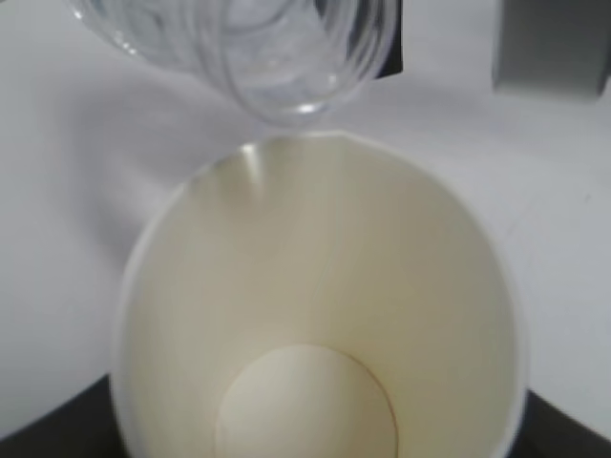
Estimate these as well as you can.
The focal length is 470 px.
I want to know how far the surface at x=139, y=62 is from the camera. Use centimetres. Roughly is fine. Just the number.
32
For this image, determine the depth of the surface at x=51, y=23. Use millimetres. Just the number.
352
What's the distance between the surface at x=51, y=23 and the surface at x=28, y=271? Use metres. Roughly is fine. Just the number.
0.22
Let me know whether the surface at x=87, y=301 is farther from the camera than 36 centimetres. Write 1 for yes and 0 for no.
0
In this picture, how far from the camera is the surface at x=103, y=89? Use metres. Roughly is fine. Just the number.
0.30
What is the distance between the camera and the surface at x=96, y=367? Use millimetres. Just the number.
195
